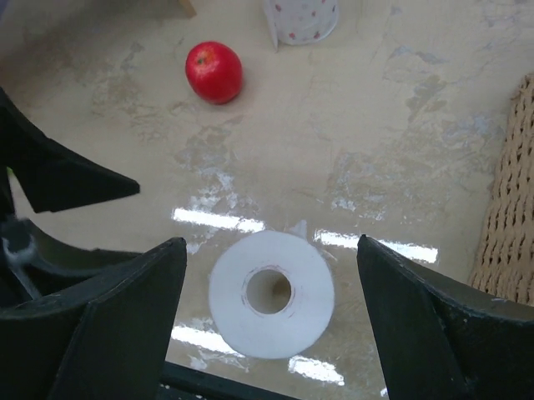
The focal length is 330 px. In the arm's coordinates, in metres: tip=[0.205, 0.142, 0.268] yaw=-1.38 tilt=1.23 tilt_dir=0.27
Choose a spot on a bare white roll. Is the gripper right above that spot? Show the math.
Bare white roll: at (247, 272)
Where the gripper would land: (312, 280)
Offset right in the picture ≈ -0.056 m
Offset up in the picture ≈ 0.009 m
Picture right, in the arm's axes = (cos(yaw), sin(yaw)) = (cos(-1.38), sin(-1.38)) = (0.190, -0.982)
Picture up, in the arm's axes = (-sin(yaw), cos(yaw)) = (0.982, 0.190)
Move = offset right × picture right + offset up × picture up = -0.056 × (0.190, -0.982) + 0.009 × (0.982, 0.190) = (-0.002, 0.057) m
Goal = tip + move = (0.205, 0.142) + (-0.002, 0.057) = (0.203, 0.199) m
Distance to move = √((-0.002)² + 0.057²) = 0.057 m
Lined up (within 0.02 m)? 0.057 ≥ 0.02, so no
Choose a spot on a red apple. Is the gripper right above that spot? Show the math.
Red apple: at (214, 70)
Where the gripper would land: (312, 280)
Offset right in the picture ≈ -0.119 m
Offset up in the picture ≈ 0.274 m
Picture right, in the arm's axes = (cos(yaw), sin(yaw)) = (cos(-1.38), sin(-1.38)) = (0.190, -0.982)
Picture up, in the arm's axes = (-sin(yaw), cos(yaw)) = (0.982, 0.190)
Move = offset right × picture right + offset up × picture up = -0.119 × (0.190, -0.982) + 0.274 × (0.982, 0.190) = (0.246, 0.169) m
Goal = tip + move = (0.205, 0.142) + (0.246, 0.169) = (0.451, 0.311) m
Distance to move = √(0.246² + 0.169²) = 0.298 m
Lined up (within 0.02 m)? 0.298 ≥ 0.02, so no
